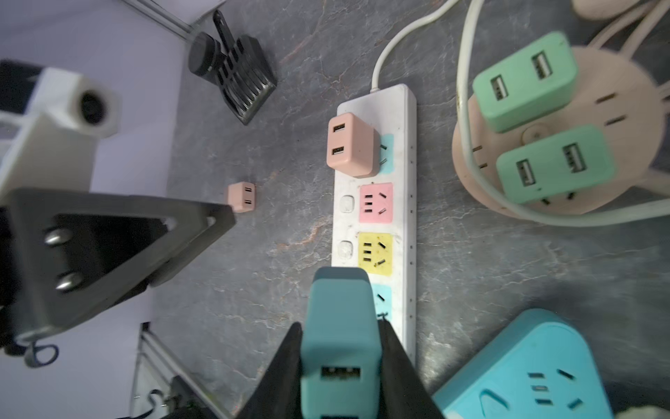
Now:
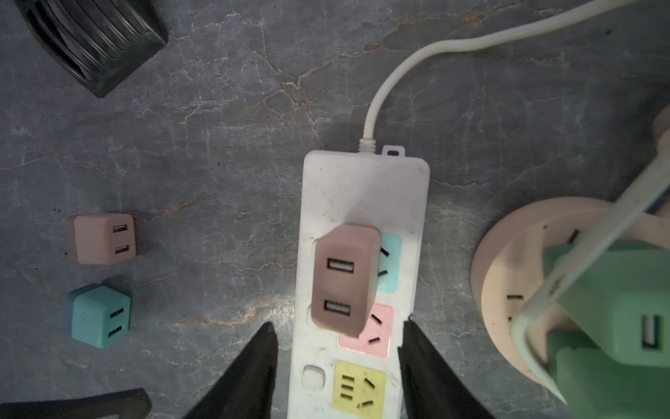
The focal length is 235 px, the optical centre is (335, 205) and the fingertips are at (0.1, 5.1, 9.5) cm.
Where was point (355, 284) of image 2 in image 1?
[346, 133]
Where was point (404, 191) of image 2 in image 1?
[392, 105]
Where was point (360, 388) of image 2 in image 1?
[375, 251]
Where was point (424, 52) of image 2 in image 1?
[406, 30]
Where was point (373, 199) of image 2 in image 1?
[374, 116]
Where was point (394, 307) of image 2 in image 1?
[393, 183]
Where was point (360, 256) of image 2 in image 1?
[348, 119]
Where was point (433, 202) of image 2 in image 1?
[427, 120]
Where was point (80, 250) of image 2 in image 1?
[229, 202]
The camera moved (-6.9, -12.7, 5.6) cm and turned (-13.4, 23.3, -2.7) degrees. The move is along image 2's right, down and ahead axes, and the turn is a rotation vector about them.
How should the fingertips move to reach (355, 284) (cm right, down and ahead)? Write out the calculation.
Match in image 1: (346, 133)
Lens distortion: small
With the camera's turn undone = (346, 133) rotated by (13.4, -23.3, 2.7) degrees = (247, 57)
Disparity in y = 57 - 284 = -227 px
Pixels from centre = 57 - 205 = -148 px
Depth = (focal length × move down - pixels from centre × move ahead) / disparity = (235 × (-12.7) - (-148) × 5.6) / (-227) = (-2984.5 - (-828.8)) / (-227) = -2155.7 / (-227) = 9.5 cm
Right of the camera ≈ 0.8 cm
Down from the camera ≈ 3.0 cm
From the fingertips = (right, down, depth) - fingertips = (0.8, 3.0, 9.5) - (0.1, 5.1, 9.5) = (0.7, -2.1, 0.0) cm
Is that point where the fingertips would close? no
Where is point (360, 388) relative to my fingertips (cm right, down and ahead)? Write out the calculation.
Match in image 1: (375, 251)
Lens distortion: small
With the camera's turn undone = (375, 251) rotated by (13.4, -23.3, 2.7) degrees = (277, 195)
Disparity in y = 195 - 388 = -193 px
Pixels from centre = 195 - 205 = -10 px
Depth = (focal length × move down - pixels from centre × move ahead) / disparity = (235 × (-12.7) - (-10) × 5.6) / (-193) = (-2984.5 - (-56)) / (-193) = -2928.5 / (-193) = 15.2 cm
Right of the camera ≈ 1.6 cm
Down from the camera ≈ 11.1 cm
From the fingertips = (right, down, depth) - fingertips = (1.6, 11.1, 15.2) - (0.1, 5.1, 9.5) = (1.5, 6.0, 5.7) cm
Is that point where the fingertips would close? no
